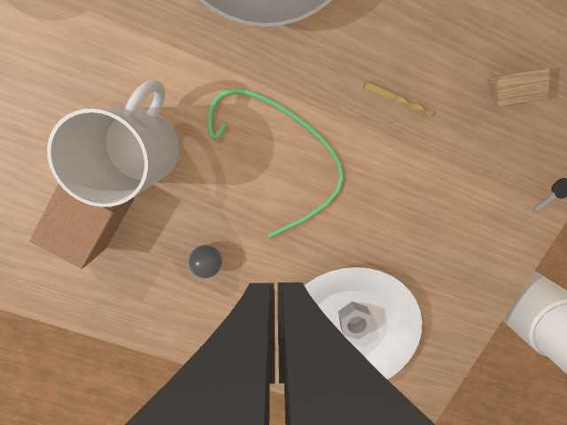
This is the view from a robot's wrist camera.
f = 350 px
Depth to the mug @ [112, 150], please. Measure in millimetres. About 395 mm.
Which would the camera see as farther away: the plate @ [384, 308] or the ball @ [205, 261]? The plate.
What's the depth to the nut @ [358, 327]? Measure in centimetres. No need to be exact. About 46 cm.
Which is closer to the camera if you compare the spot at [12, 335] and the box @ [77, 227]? The box @ [77, 227].
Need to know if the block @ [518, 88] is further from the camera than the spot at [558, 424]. No.
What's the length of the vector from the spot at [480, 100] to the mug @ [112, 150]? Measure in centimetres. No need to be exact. About 42 cm.
